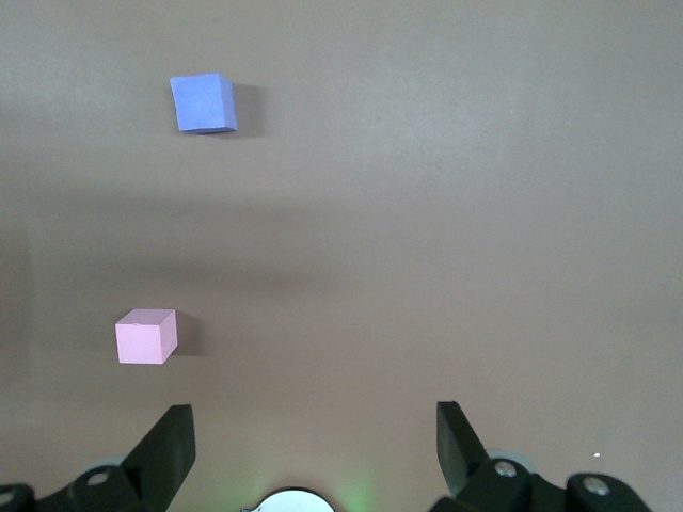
Prompt: Quick check: width of the light blue block?
Options: 67 mm | 95 mm | 193 mm | 136 mm
Response: 67 mm

Prompt: Distance of the light blue block near column 203, row 96 relative to the pink matte foam cube near column 145, row 333?
Options: 987 mm | 562 mm | 321 mm
Response: 321 mm

Prompt: the depth at the light blue block?
Options: 489 mm | 713 mm
Response: 489 mm

